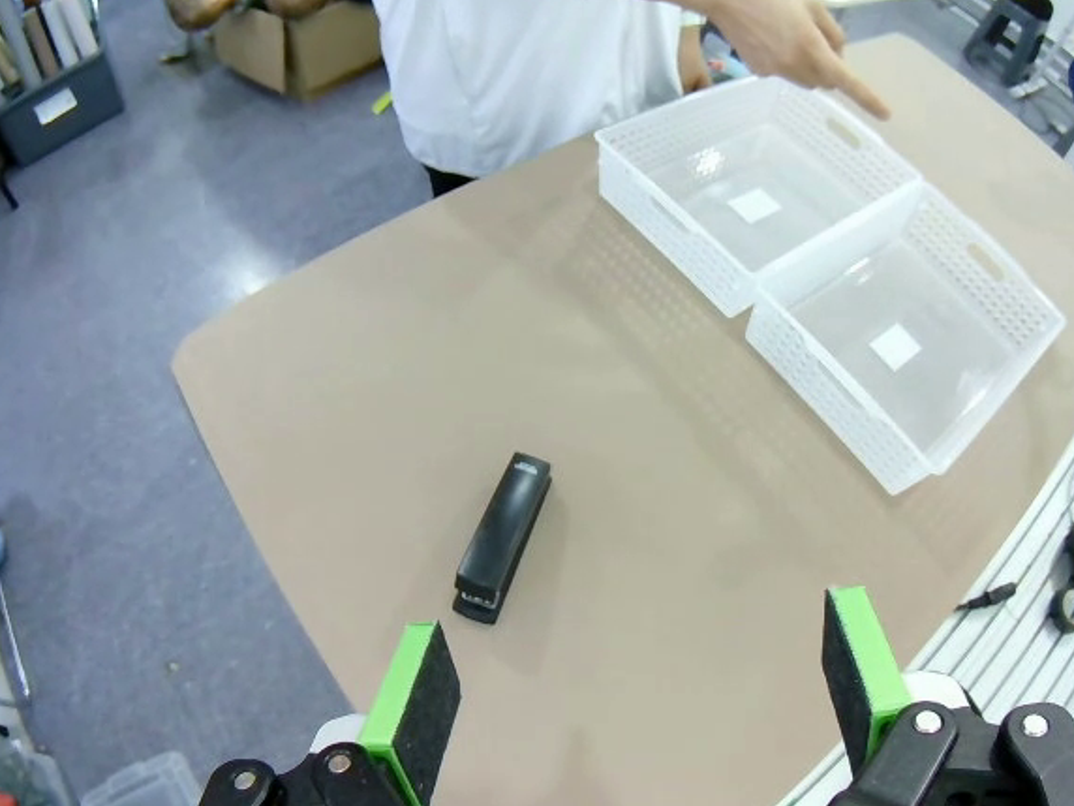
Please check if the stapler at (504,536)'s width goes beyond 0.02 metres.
yes

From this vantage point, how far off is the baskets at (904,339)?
0.611 metres

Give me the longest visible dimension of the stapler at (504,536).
0.119 metres

